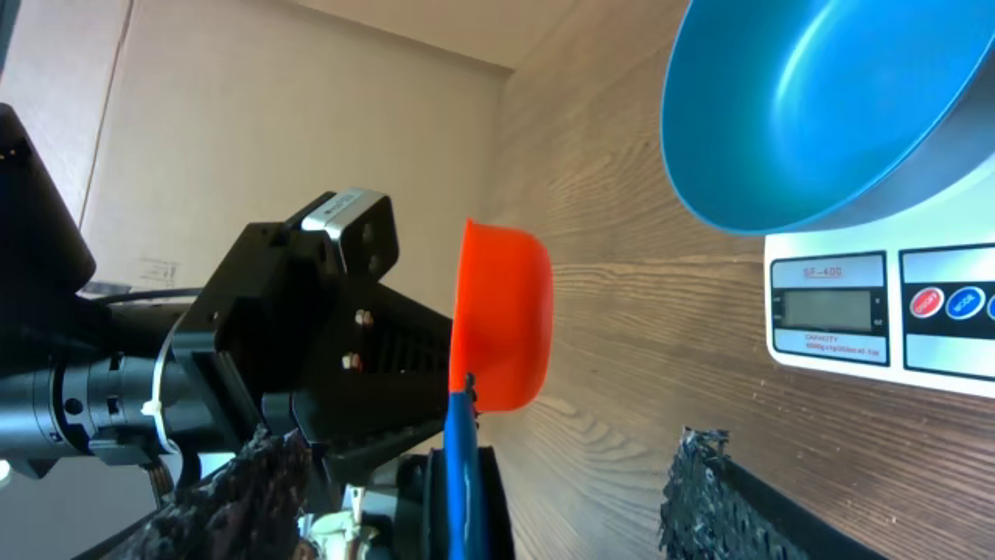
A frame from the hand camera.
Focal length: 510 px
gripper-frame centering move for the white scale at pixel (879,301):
right 19 cm, down 4 cm
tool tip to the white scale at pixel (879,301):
24 cm
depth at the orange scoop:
14 cm
